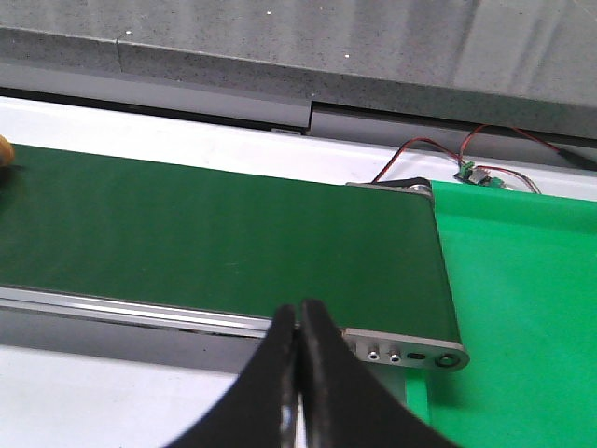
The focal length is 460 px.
Estimate the distance that separates the spot at [436, 331] and the spot at [347, 244]. Use meters. Round it. 0.09 metres
please estimate depth for the spot at [509, 159]
Use meters. Round it. 0.59 metres
How far does the camera sit from the spot at [347, 244], in meters? Round it. 0.35 metres
So how far away from us is the spot at [436, 331] in this picture, in meters? Round it. 0.30 metres
If you measured from the camera, how much farther would the spot at [358, 175] be than the spot at [422, 192], in meters? Round it. 0.13 metres
Which has more distance from the camera: the spot at [534, 152] or the spot at [76, 189]? the spot at [534, 152]
